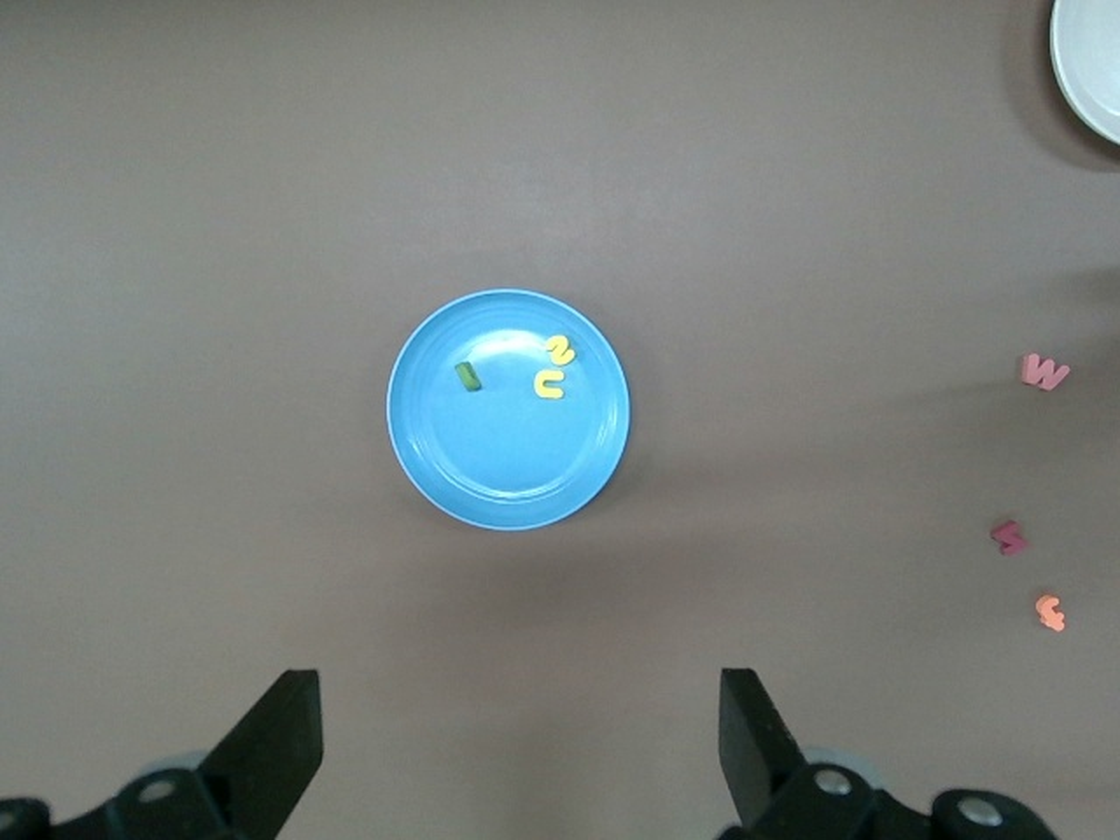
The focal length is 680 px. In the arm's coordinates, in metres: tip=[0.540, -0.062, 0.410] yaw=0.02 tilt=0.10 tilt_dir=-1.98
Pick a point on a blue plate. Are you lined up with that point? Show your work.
Blue plate: pixel (511, 454)
Where the gripper would land: (573, 416)
Error right in the image ≈ -0.052 m
Error up in the image ≈ -0.032 m
Image right, in the arm's axes = (cos(yaw), sin(yaw)) = (cos(0.02), sin(0.02)) = (1.000, 0.020)
Image up, in the arm's axes = (-sin(yaw), cos(yaw)) = (-0.020, 1.000)
Move = error right × image right + error up × image up = -0.052 × (1.000, 0.020) + (-0.032) × (-0.020, 1.000) = (-0.051, -0.033) m
Target = tip + move = (0.540, -0.062) + (-0.051, -0.033) = (0.489, -0.095) m
Distance to move = √((-0.051)² + (-0.033)²) = 0.061 m
Lined up (within 0.02 m)? 0.061 ≥ 0.02, so no
